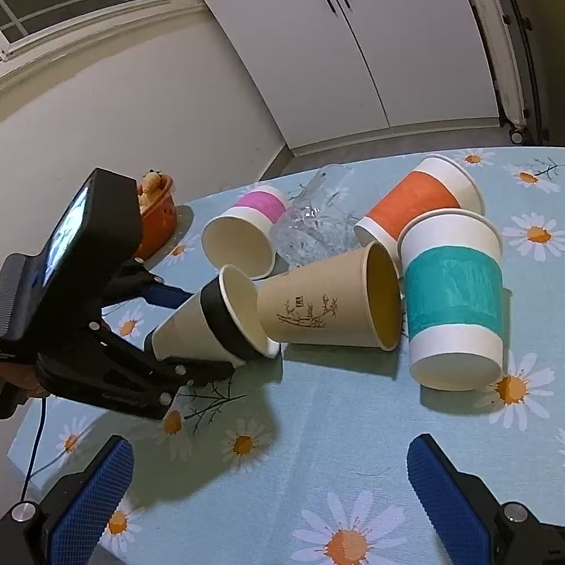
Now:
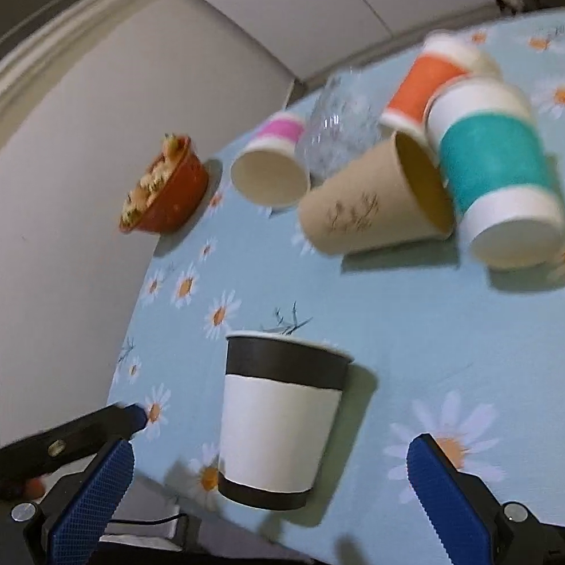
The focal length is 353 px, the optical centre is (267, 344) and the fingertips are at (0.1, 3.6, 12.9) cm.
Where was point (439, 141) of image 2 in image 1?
[408, 262]
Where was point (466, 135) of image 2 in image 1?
[435, 265]
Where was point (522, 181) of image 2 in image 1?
[474, 321]
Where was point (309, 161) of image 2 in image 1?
[280, 242]
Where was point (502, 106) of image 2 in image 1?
[475, 244]
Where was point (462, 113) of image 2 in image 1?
[437, 243]
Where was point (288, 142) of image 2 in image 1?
[265, 219]
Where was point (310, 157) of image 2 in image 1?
[282, 239]
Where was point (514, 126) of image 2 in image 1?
[481, 265]
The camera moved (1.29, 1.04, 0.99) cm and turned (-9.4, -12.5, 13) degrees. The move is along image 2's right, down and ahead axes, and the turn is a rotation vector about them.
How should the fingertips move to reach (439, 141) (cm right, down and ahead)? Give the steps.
Same point in image 1: (408, 262)
Lens distortion: too large to triangulate
Depth ~ 15.2 cm
Right of the camera ~ 9.4 cm
Down from the camera ~ -11.1 cm
Offset = (right, down, depth) - fingertips = (9.4, -11.1, 15.2) - (0.1, 3.6, 12.9) = (9.3, -14.7, 2.3) cm
Between the fingers? no
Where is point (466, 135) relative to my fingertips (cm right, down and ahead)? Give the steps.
Same point in image 1: (435, 265)
Lens distortion: too large to triangulate
Depth ~ 13.1 cm
Right of the camera ~ 9.9 cm
Down from the camera ~ -10.4 cm
Offset = (right, down, depth) - fingertips = (9.9, -10.4, 13.1) - (0.1, 3.6, 12.9) = (9.8, -14.0, 0.2) cm
Between the fingers? no
